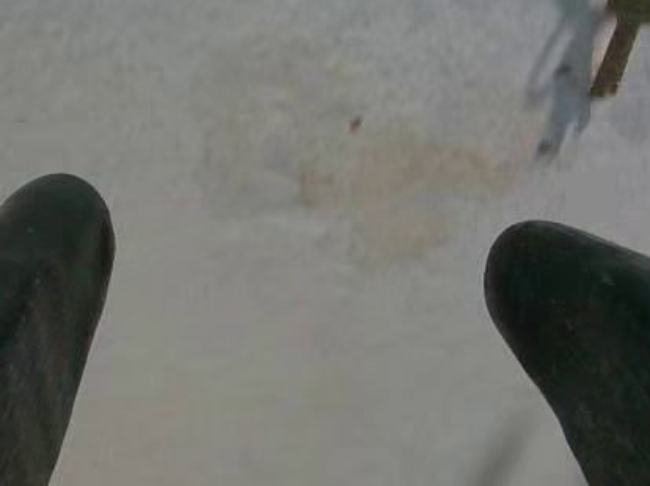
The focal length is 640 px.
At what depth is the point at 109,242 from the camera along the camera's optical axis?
0.099 metres

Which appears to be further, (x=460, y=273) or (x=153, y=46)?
(x=460, y=273)

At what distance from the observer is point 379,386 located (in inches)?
10.02

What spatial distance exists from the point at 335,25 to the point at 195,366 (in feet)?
0.411

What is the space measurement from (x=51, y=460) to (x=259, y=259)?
13.1cm

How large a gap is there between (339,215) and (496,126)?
0.183ft

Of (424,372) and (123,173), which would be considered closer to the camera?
(123,173)

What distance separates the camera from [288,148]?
0.188 m

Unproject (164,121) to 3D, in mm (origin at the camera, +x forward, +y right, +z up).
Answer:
(172, -44, 33)

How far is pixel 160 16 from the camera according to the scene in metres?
0.156

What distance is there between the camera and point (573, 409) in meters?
0.089

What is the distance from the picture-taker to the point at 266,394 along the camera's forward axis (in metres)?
0.242

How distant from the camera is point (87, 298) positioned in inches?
3.42

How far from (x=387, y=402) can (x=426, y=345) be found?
0.030m

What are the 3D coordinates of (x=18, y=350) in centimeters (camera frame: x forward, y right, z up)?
(6.4, -3.1, -1.1)

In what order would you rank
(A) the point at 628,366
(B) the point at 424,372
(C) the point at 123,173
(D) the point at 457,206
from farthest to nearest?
(B) the point at 424,372, (D) the point at 457,206, (C) the point at 123,173, (A) the point at 628,366

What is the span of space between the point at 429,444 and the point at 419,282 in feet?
0.287

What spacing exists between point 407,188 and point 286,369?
8.1 centimetres

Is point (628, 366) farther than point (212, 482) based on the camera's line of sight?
No

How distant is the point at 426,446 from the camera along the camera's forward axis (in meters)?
0.281

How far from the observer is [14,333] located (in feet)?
0.206

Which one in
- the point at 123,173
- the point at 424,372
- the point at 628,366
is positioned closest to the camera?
the point at 628,366

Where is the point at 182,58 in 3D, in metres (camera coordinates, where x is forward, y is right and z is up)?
(0.163, -0.037, 0.048)
